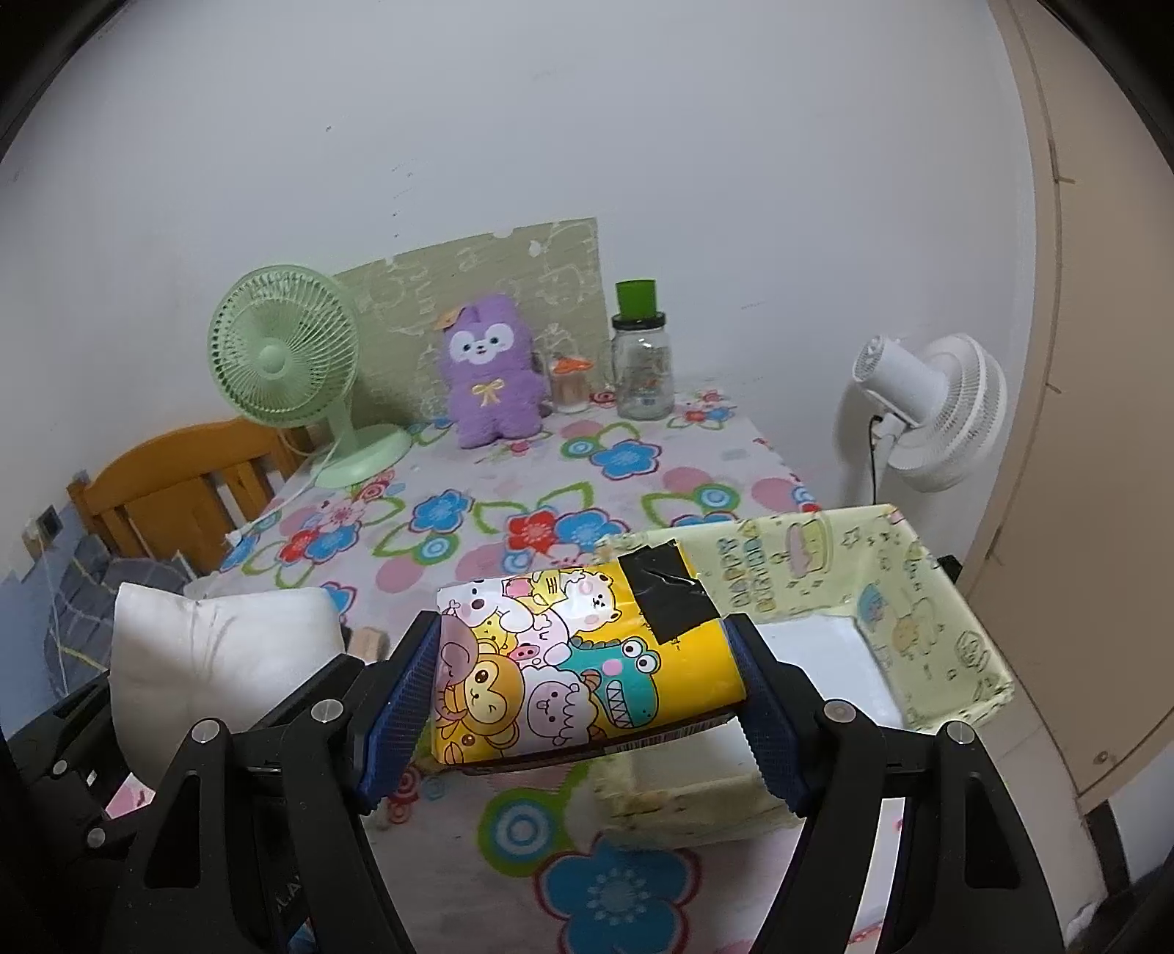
Input: Starting from the centre of the picture, which direction leads away from the white fan, right or left?
A) right B) left
Output: B
Input: If the purple plush toy tows the white fan behind it, which way is the pair heading in the image, left or right?
A) right B) left
Output: B
